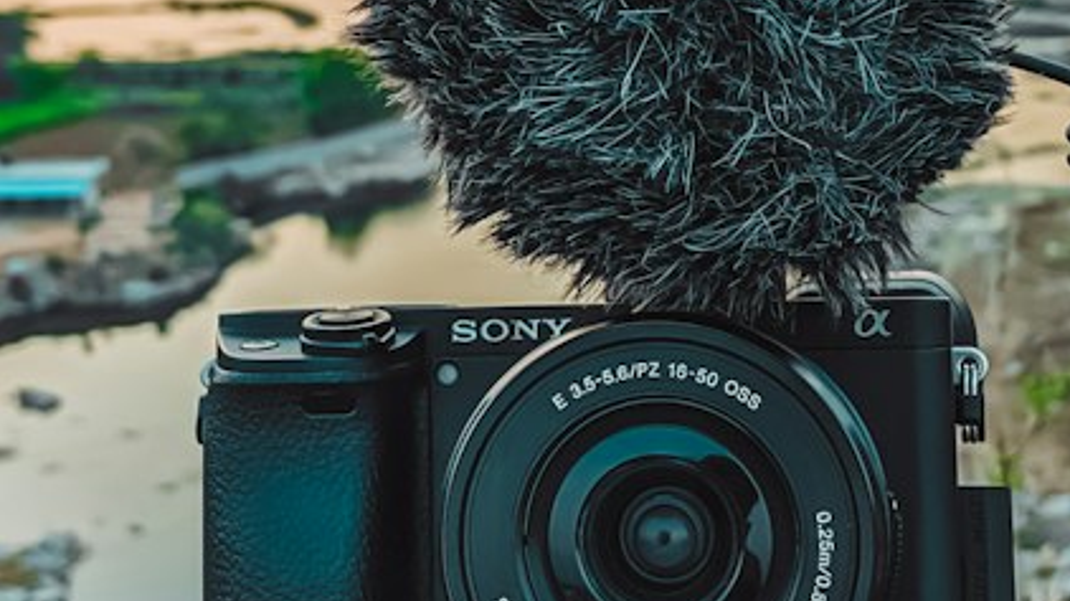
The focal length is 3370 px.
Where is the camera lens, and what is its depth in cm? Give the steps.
Position in the image: (665, 533)
Endpoints: (442, 483), (878, 584)
Size in the image = sqrt((878 - 442)^2 + (584 - 483)^2) = 448 px
Actual size ≈ 6.5 cm
Distance from the camera = focal length * actual size / size in the image = 3370 * 6.5 / 448 = 48.9 cm
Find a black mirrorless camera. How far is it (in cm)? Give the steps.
Position in the image: (607, 546)
Endpoints: (209, 513), (1007, 587)
Size in the image = sqrt((1007 - 209)^2 + (587 - 513)^2) = 801 px
Actual size ≈ 11.8 cm
Distance from the camera = focal length * actual size / size in the image = 3370 * 11.8 / 801 = 49.6 cm
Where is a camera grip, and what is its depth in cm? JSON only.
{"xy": [310, 569], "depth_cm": 51.6}
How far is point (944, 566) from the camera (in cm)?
51.1
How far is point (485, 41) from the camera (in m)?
0.474
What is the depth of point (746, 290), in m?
0.485
